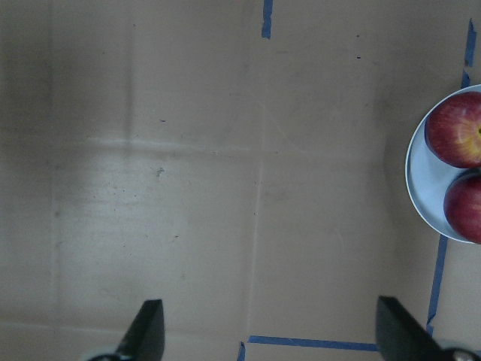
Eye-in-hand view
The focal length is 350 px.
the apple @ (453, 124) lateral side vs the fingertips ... right
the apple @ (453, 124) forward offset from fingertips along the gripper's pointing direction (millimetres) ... 198
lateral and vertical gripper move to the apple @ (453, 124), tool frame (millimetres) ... right by 196; up by 95
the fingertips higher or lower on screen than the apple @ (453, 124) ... lower
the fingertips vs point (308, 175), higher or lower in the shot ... lower
